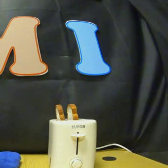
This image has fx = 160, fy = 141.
### Report the depth value at pixel (21, 91).
[A] 0.572 m [B] 0.304 m
A

### Report the depth value at the white toaster at (72, 143).
[A] 0.392 m [B] 0.231 m [C] 0.667 m
A

### Report the depth value at pixel (110, 50).
[A] 0.747 m [B] 1.349 m
A

